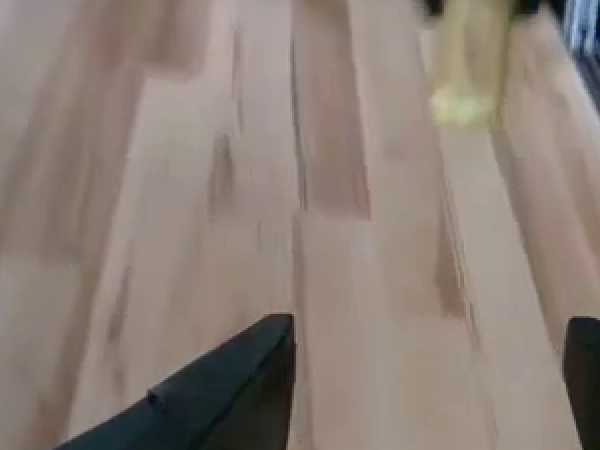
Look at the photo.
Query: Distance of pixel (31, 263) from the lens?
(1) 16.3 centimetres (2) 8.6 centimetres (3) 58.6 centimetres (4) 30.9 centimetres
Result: (4)
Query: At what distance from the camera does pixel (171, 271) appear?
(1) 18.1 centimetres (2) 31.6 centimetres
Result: (2)
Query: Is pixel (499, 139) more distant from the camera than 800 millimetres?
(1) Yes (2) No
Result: (2)
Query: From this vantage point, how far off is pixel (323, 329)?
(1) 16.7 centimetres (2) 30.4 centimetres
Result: (2)
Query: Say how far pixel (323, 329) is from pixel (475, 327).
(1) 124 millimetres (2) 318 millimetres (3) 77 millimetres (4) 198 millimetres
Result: (3)
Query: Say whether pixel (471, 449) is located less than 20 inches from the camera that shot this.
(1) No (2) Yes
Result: (2)
